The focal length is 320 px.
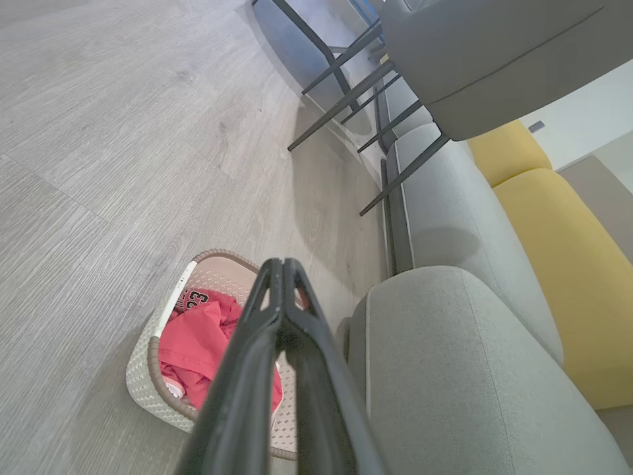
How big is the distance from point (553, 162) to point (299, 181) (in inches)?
85.14

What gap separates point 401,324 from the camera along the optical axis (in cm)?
67.6

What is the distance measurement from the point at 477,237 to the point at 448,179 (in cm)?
34.0

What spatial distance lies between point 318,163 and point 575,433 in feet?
3.244

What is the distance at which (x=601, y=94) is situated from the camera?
234.2cm

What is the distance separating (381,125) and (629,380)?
162.8 centimetres

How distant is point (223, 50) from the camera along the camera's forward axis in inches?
42.09

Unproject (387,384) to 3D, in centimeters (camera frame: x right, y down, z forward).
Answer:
(12.9, 27.2, 61.2)

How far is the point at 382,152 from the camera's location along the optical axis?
74.01 inches

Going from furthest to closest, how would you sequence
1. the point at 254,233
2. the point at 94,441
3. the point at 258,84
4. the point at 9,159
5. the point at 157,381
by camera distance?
the point at 258,84 → the point at 254,233 → the point at 9,159 → the point at 94,441 → the point at 157,381

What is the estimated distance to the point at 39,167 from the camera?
1.538ft

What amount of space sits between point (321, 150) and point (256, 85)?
0.344 meters

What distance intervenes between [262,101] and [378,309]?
801mm

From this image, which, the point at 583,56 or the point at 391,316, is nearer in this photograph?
the point at 391,316

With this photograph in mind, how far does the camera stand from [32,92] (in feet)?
1.676

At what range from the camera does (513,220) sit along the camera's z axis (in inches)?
70.90

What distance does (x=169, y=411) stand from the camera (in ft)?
1.181

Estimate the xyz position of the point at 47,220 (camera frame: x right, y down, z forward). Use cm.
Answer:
(-40.4, -2.5, 44.4)

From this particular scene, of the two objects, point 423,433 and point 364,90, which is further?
point 364,90

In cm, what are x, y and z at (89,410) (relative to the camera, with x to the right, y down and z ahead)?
(-29.1, 22.3, 38.8)

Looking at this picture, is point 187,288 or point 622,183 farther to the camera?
point 622,183

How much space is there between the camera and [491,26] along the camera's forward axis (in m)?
0.783

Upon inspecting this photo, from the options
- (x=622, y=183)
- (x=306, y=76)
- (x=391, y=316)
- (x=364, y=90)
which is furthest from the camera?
(x=622, y=183)
